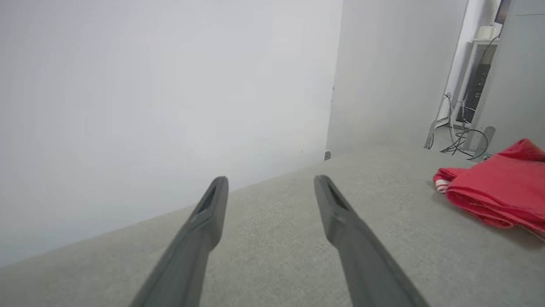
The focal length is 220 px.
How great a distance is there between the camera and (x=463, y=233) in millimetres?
221

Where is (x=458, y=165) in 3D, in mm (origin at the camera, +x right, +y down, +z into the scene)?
(316, 20, 362)

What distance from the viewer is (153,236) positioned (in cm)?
23.4

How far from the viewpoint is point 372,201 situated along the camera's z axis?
0.903 ft

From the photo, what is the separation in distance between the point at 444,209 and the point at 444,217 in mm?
17

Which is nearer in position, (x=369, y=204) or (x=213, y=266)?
(x=213, y=266)

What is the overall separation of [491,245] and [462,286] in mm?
73

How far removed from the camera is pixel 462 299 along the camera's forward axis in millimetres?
163

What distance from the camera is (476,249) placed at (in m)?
0.203

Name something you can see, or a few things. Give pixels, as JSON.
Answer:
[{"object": "garment", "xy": [498, 191]}, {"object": "white wall", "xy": [157, 93]}]

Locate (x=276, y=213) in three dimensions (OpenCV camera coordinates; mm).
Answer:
(5, 72, 263)

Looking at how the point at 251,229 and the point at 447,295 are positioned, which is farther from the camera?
the point at 251,229

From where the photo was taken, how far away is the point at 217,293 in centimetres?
17.2

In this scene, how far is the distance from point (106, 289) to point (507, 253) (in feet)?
1.191

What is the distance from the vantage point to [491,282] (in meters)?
0.174

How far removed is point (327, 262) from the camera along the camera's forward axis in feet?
0.643

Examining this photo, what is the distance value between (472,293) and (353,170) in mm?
209
